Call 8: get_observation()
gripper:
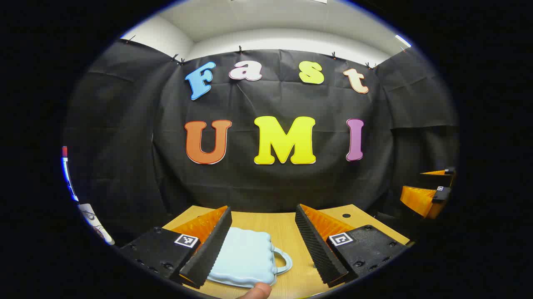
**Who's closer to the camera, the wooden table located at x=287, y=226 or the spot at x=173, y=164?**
wooden table located at x=287, y=226

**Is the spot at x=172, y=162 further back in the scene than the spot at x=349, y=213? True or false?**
true

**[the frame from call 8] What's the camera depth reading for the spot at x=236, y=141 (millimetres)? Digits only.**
720

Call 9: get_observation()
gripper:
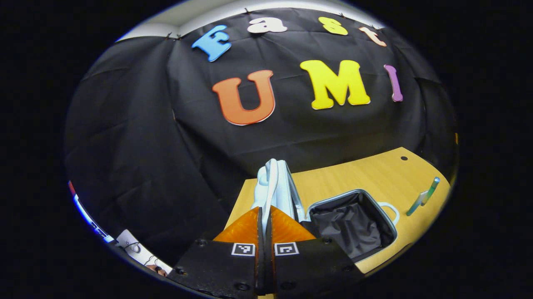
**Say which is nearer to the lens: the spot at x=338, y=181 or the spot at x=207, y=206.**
spot at x=338, y=181

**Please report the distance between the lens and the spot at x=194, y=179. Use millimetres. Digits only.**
663

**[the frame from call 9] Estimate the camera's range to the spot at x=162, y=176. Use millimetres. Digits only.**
526

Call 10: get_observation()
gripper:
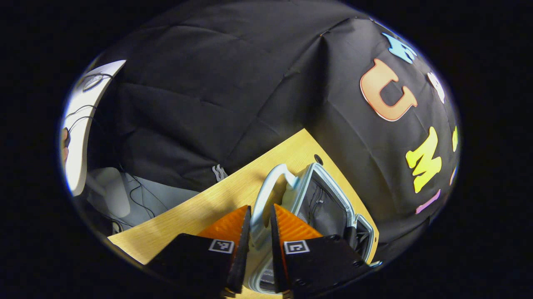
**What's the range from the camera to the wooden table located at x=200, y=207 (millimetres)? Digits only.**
135

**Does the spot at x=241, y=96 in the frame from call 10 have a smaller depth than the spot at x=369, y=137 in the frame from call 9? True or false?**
true

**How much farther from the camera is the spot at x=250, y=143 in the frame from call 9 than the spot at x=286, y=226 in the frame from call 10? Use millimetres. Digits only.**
567

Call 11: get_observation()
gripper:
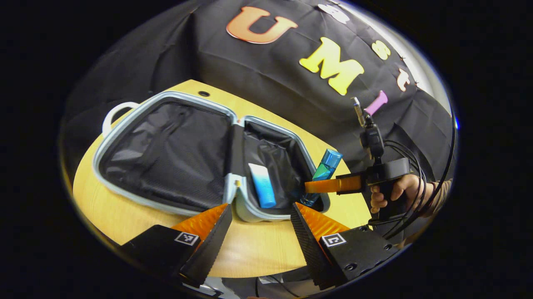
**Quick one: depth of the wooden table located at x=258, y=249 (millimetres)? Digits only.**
187

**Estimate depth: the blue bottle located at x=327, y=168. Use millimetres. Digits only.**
268

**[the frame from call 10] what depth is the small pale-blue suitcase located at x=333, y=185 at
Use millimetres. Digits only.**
259

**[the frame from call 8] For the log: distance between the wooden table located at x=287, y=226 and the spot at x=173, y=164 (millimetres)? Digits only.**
779

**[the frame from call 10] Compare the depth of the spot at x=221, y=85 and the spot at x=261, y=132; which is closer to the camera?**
spot at x=221, y=85

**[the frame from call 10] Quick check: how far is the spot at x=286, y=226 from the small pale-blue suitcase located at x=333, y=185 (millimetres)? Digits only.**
212

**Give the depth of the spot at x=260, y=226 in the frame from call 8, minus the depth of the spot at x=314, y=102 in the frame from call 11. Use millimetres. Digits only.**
-100

